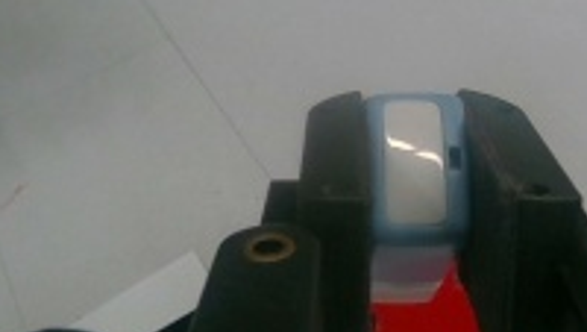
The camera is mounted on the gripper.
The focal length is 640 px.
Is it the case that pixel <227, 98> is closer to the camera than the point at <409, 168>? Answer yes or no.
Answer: No
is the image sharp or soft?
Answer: Soft, a bit blurry
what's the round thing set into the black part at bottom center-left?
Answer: A brass-colored ring around a hole
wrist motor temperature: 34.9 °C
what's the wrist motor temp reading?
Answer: The wrist motor is at 34.9 °C.
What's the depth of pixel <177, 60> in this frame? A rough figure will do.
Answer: The picture puts pixel <177, 60> at a depth of 272 mm.
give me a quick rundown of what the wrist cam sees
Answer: Black gripper jaws are holding a small light blue object with a shiny pale face. Something bright red is visible below it, and behind is a plain grayish-white surface with a thin dark line running across it. A white, paper-like piece pokes in near the bottom left.
